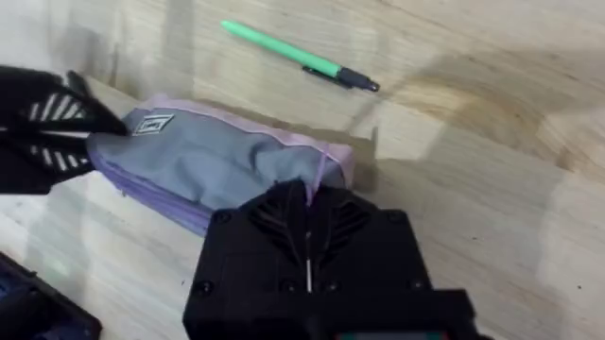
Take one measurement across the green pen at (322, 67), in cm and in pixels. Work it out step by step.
Physical size ≈ 14.3 cm
Endpoints: (223, 26), (376, 90)
Size in the image = √((376 − 223)² + (90 − 26)²) = 166 px
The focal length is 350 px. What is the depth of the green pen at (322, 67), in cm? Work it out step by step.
Distance = focal length × physical size ÷ size in the image = 350 × 14.3 ÷ 166 = 30.2 cm
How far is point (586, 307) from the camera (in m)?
0.250
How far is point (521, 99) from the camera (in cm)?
24.1
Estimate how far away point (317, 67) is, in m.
0.277
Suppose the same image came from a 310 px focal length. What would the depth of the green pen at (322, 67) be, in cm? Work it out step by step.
Distance = focal length × physical size ÷ size in the image = 310 × 14.3 ÷ 166 = 26.7 cm
